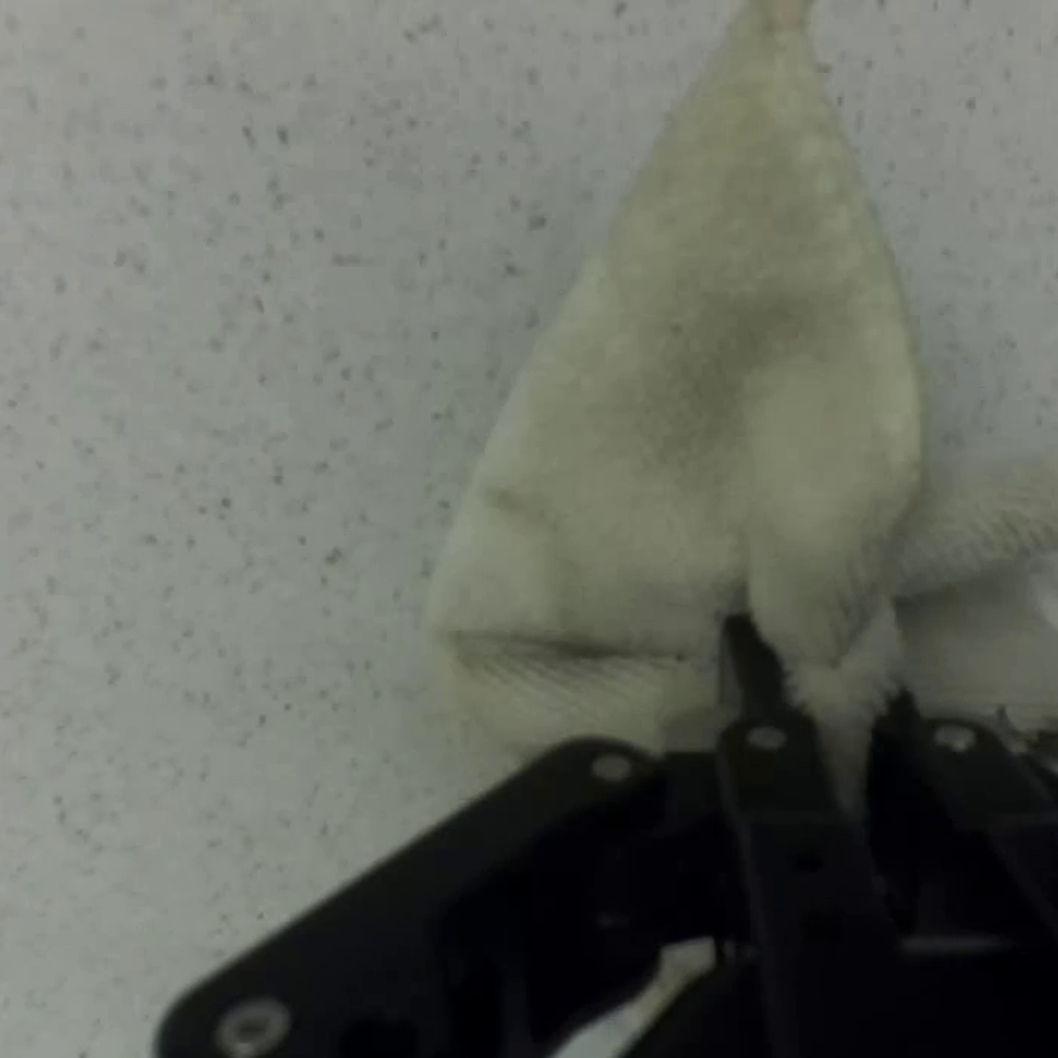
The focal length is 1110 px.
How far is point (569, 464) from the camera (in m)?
0.166
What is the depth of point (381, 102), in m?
0.207
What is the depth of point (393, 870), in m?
0.103
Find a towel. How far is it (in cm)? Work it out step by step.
Pixel: (701, 410)
Opposite edges: (454, 673), (904, 302)
Apparent size = √((904 − 454)² + (673 − 302)²) = 583 px
Real size ≈ 8.8 cm
Depth = focal length × real size ÷ apparent size = 1110 × 8.8 ÷ 583 = 16.8 cm
